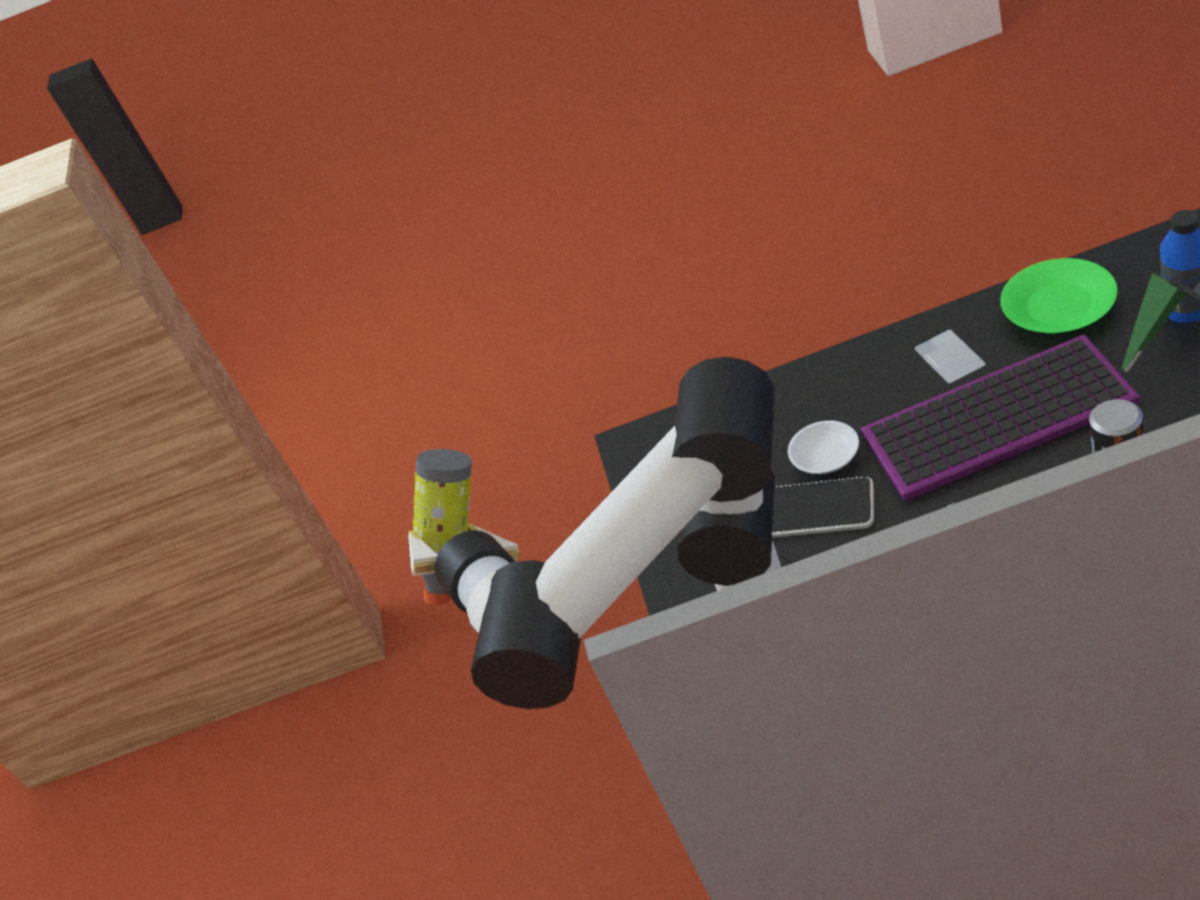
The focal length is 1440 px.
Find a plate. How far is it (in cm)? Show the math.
Location: (1058, 295)
Opposite edges: (1002, 295), (1115, 295)
Size in the image = 1115 - 1002 = 113 px
Physical size: about 13.9 cm
Distance from the camera = focal length * physical size / size in the image = 1440 * 13.9 / 113 = 177.1 cm
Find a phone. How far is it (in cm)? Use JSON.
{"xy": [823, 507], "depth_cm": 172.8}
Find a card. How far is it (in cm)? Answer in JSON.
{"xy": [949, 356], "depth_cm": 185.2}
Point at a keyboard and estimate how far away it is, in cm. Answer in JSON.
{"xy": [995, 416], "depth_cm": 173.5}
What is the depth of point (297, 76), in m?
4.488
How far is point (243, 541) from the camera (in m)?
2.412
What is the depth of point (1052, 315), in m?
1.843
